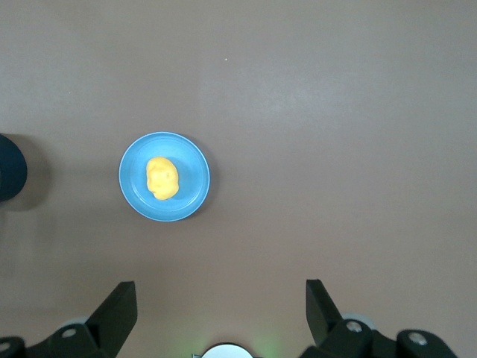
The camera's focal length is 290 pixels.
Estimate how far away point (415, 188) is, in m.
0.648
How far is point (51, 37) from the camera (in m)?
0.596
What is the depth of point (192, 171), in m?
0.632
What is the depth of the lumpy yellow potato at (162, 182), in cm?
60.8
